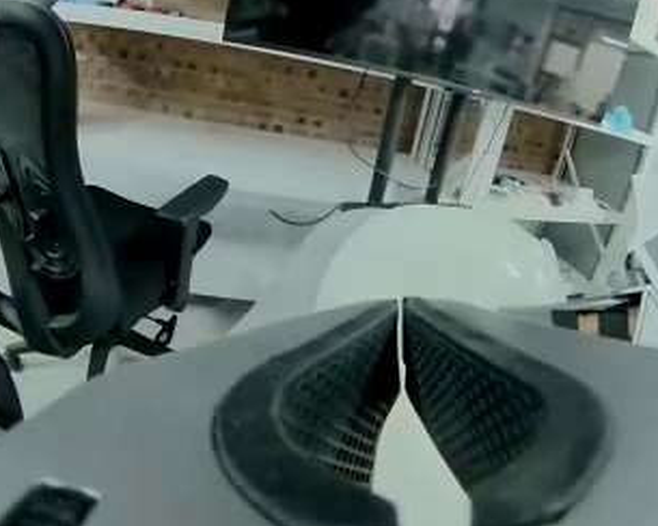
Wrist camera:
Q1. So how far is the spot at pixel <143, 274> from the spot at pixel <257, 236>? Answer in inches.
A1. Looks like 27.3 inches.

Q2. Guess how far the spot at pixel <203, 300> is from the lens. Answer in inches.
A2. 54.7 inches from the camera.

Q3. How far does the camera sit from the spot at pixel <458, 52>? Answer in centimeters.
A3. That's 59.5 centimeters.

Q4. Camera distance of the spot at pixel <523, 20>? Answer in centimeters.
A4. The depth is 55.3 centimeters.

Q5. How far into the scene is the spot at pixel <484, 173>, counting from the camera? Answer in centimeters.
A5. Estimated at 100.1 centimeters.

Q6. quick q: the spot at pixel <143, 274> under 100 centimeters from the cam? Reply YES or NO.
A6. YES

